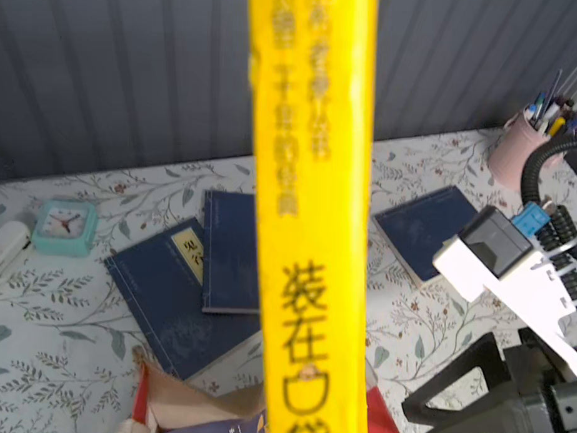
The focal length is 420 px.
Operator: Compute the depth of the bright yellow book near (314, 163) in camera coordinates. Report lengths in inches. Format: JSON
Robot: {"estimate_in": 2.1}
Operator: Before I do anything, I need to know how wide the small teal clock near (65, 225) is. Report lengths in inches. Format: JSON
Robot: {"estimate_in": 2.8}
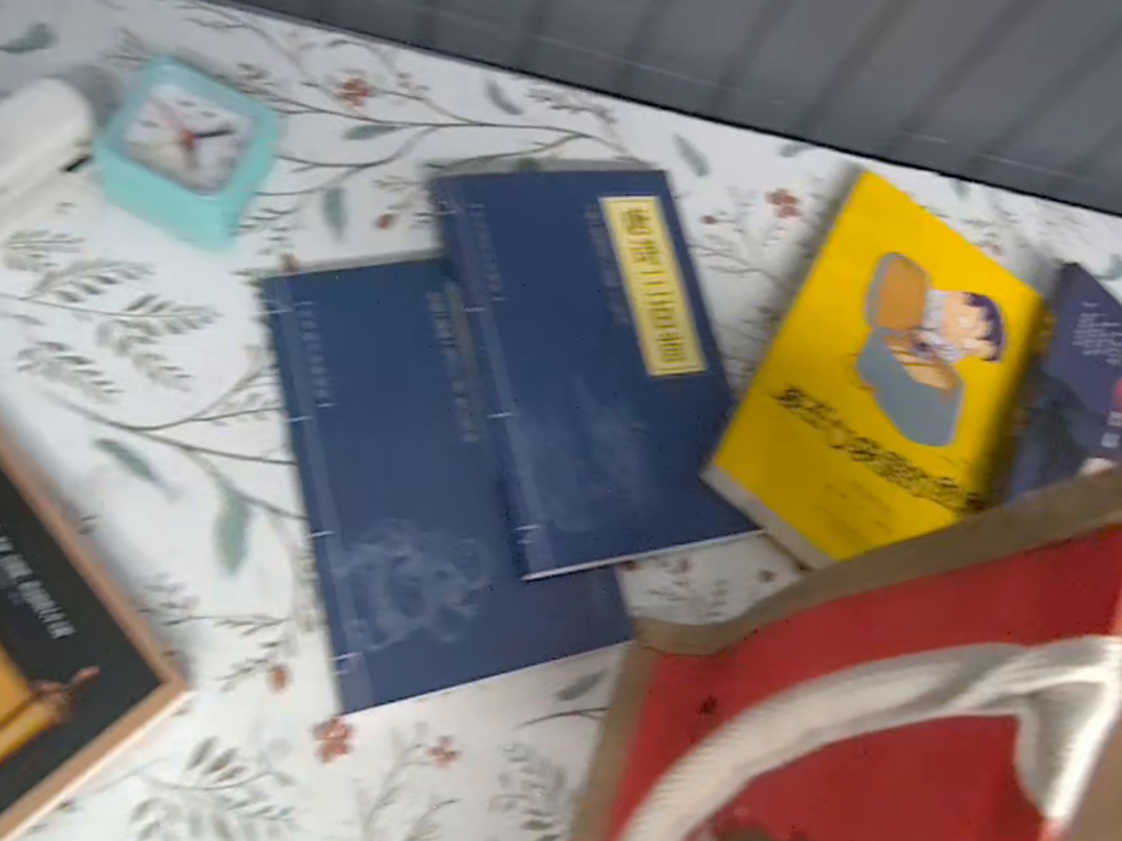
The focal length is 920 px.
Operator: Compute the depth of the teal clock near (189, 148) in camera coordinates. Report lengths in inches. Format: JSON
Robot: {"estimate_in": 15.7}
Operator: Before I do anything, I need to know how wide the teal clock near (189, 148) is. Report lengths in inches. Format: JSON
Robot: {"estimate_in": 2.7}
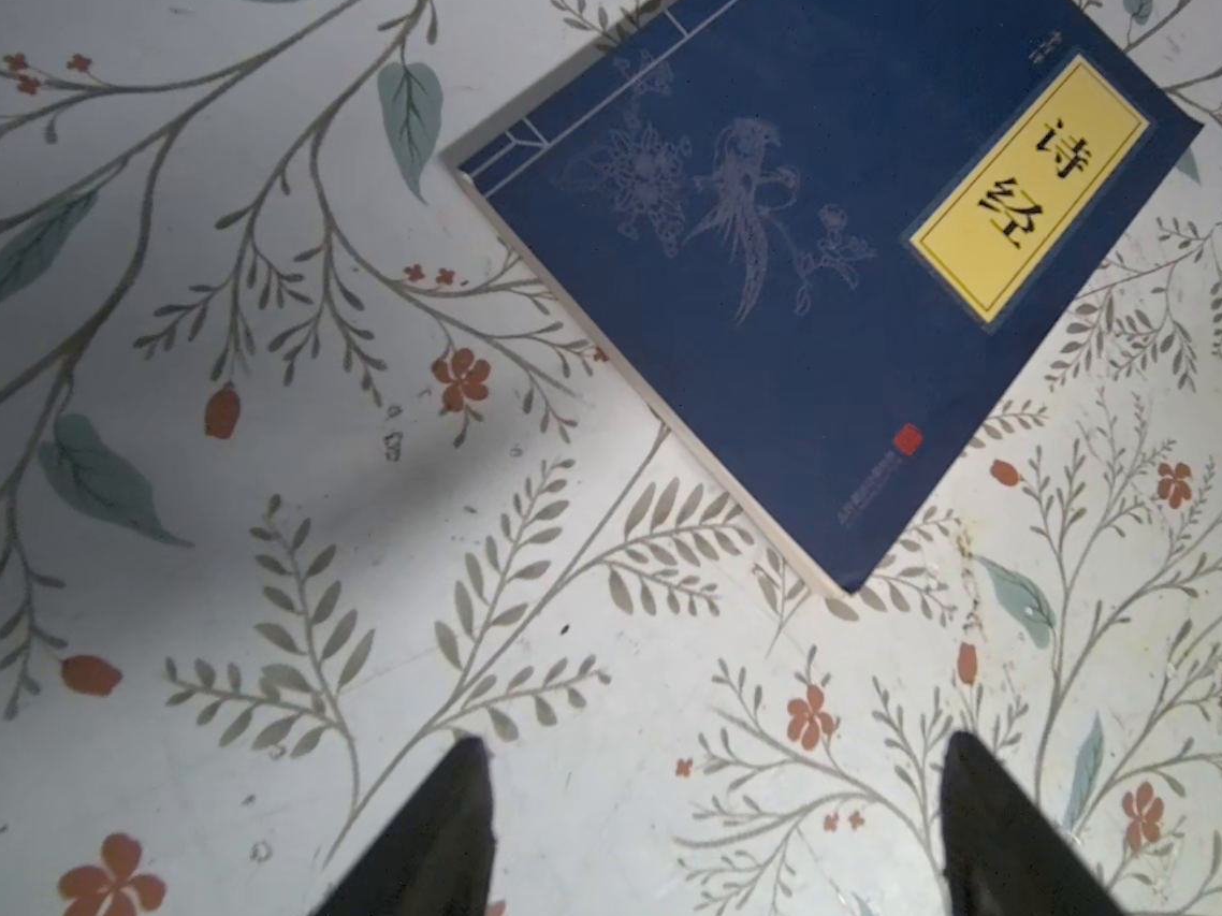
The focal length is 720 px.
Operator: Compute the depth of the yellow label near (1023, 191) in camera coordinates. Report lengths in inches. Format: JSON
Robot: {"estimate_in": 8.3}
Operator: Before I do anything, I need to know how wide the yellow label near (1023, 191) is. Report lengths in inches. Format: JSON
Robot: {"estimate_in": 1.2}
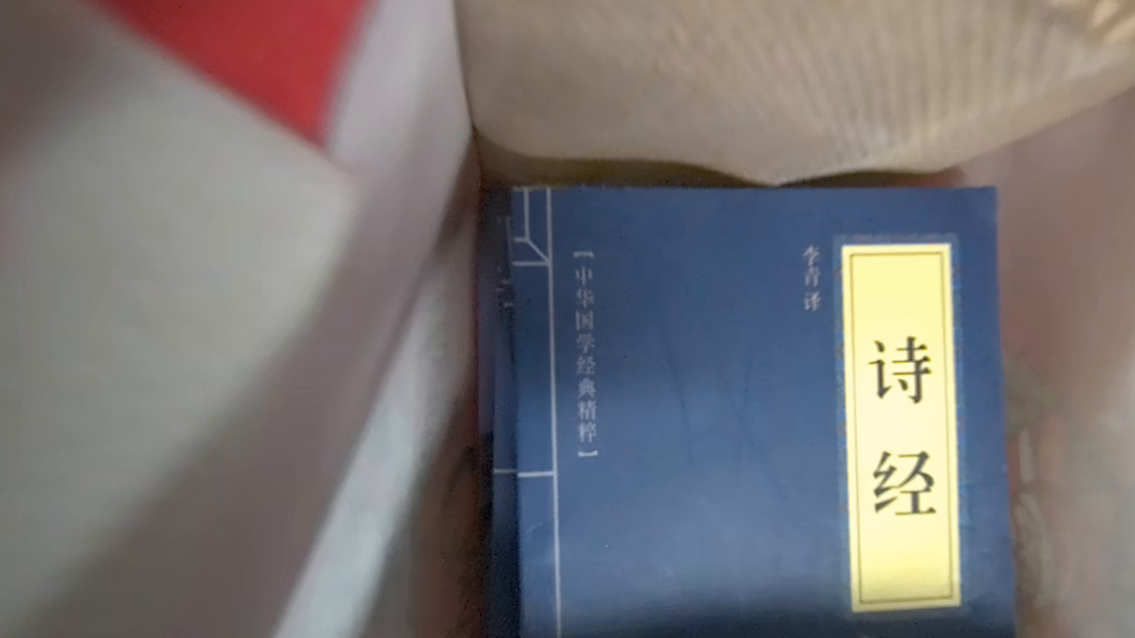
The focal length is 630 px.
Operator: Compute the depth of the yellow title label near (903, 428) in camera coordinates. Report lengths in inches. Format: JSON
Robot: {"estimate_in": 6.0}
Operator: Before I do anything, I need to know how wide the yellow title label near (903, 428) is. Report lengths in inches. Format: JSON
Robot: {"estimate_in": 1.1}
